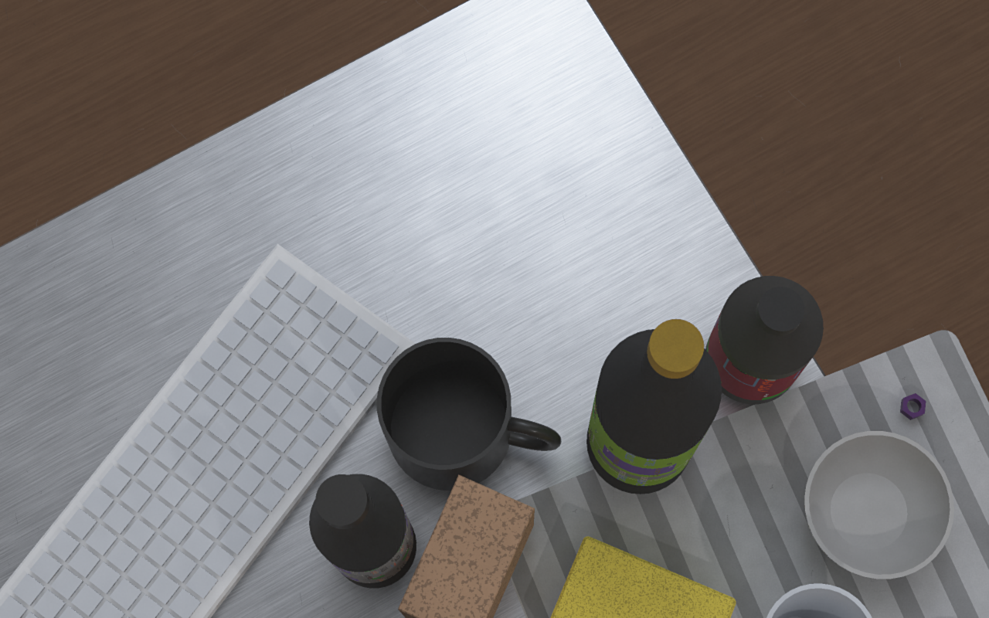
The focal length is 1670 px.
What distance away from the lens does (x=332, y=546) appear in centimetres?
103.4

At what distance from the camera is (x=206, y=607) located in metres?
1.170

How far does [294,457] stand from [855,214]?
116.9cm

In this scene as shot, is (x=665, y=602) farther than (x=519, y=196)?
No

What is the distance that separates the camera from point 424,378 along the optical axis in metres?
1.219

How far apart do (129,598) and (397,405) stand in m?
0.231

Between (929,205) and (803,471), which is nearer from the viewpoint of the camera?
(803,471)

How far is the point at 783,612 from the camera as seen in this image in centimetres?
113.7

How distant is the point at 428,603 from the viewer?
109.1 centimetres

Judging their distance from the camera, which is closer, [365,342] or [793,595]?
[793,595]

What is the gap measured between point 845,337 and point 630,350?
3.846 ft

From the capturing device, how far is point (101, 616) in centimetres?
116.6

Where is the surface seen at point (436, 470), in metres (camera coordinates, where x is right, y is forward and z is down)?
(-0.039, 1.118, 0.108)

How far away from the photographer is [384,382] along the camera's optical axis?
1.127m

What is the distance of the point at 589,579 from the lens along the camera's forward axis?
1.152m

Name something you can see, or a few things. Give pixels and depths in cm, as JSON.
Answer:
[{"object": "nut", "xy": [918, 401], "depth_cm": 120.7}, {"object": "bottle", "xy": [652, 407], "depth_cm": 98.6}]

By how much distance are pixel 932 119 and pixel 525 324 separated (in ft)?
3.737

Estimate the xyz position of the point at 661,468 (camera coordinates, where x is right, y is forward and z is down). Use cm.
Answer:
(10.9, 109.1, 10.4)
